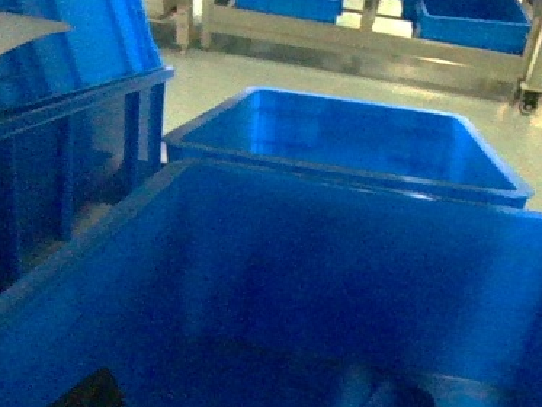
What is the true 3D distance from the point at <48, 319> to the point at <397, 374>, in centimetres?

Straight line: 31 cm.

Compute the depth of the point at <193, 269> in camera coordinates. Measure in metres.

0.48 m.

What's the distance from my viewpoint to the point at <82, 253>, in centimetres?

The camera is 30 cm from the point at <82, 253>.

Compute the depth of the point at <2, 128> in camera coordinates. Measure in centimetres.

Estimated at 50 cm.

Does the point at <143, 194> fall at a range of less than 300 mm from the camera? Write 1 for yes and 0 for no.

0

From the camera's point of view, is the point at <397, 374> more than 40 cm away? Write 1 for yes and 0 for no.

1

